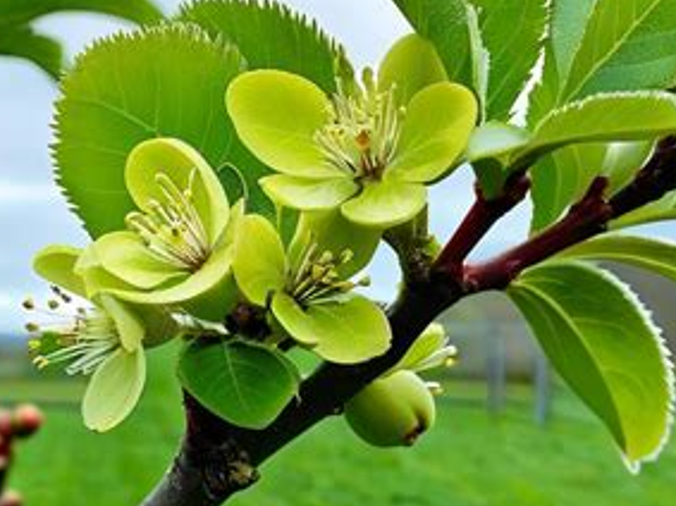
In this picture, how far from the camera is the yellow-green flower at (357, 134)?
about 0.296 meters
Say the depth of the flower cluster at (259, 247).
about 0.293 meters
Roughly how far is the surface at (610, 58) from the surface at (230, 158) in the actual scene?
about 0.063 meters
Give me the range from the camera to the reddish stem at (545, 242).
about 0.306 meters
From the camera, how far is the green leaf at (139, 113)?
about 0.305 meters
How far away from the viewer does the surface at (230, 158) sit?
about 0.310 meters
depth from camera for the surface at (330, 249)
about 0.295 meters
